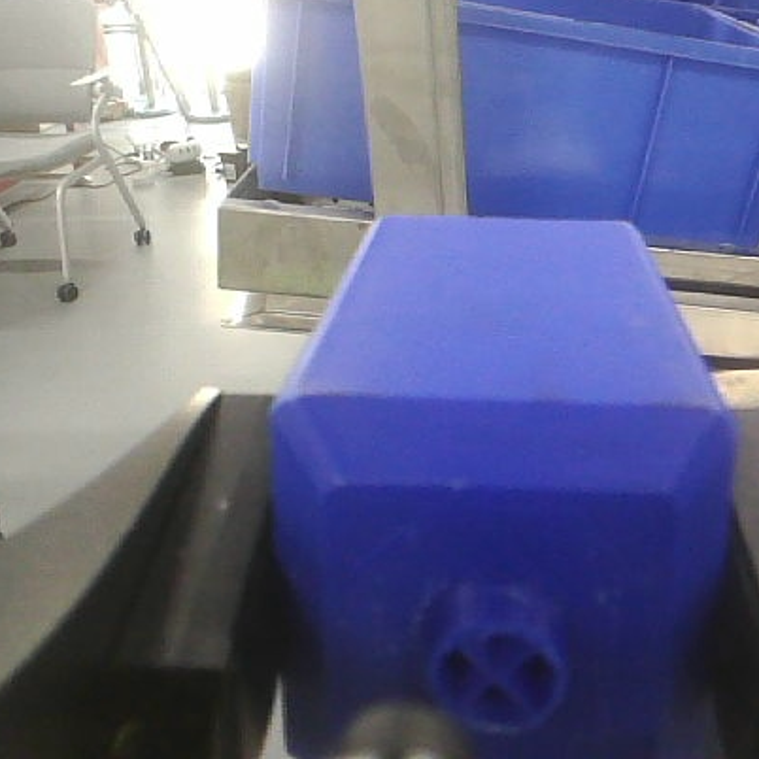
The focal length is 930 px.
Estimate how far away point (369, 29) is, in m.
0.596
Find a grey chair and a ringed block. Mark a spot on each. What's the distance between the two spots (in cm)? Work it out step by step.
Grey chair: at (21, 101), depth: about 253.0 cm
Ringed block: at (503, 342), depth: about 9.1 cm
Difference across the image: about 128.3 cm
Depth difference = 253.0 - 9.1 = 243.9 cm
Distance = sqrt(difference across the image^2 + depth difference^2) = sqrt(128.3^2 + 243.9^2) = 275.6 cm
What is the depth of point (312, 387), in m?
0.082
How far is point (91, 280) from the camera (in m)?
2.530
